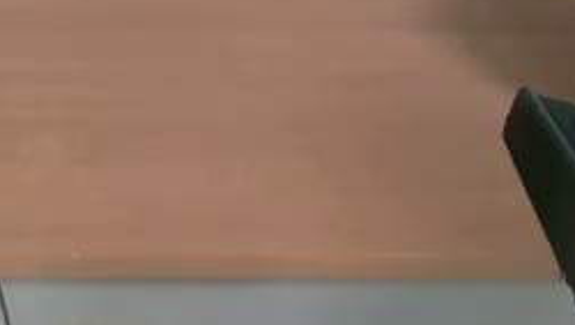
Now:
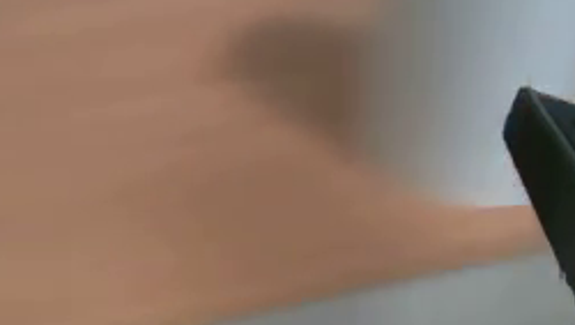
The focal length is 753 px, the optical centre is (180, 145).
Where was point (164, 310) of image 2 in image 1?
[319, 255]
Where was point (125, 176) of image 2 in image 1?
[296, 112]
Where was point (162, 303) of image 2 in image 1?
[318, 248]
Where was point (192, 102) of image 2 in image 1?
[378, 50]
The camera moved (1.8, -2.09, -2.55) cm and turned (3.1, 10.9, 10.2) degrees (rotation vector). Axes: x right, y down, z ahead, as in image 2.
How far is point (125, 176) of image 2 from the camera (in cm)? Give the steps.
Match in image 1: (296, 112)
Lens distortion: small
With the camera's turn undone = (296, 112) rotated by (-3.1, -10.9, -10.2) degrees = (149, 146)
Disparity in y = 146 - 176 = -30 px
Pixels from centre = 146 - 145 = 1 px
Depth = (focal length * move down - pixels from centre * move ahead) / disparity = (753 * (-2.09) - 1 * (-2.55)) / (-30) = (-1573.77 - (-2.55)) / (-30) = -1571.22 / (-30) = 52.4 cm
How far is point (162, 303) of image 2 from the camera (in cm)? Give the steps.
Match in image 1: (318, 248)
Lens distortion: small
With the camera's turn undone = (318, 248) rotated by (-3.1, -10.9, -10.2) degrees = (194, 274)
Disparity in x = 194 - 162 = 32 px
Pixels from centre = 194 - 180 = 14 px
Depth = (focal length * move right - pixels from centre * move ahead) / disparity = (753 * 1.8 - 14 * (-2.55)) / 32 = (1355.4 - (-35.7)) / 32 = 1391.1 / 32 = 43.5 cm
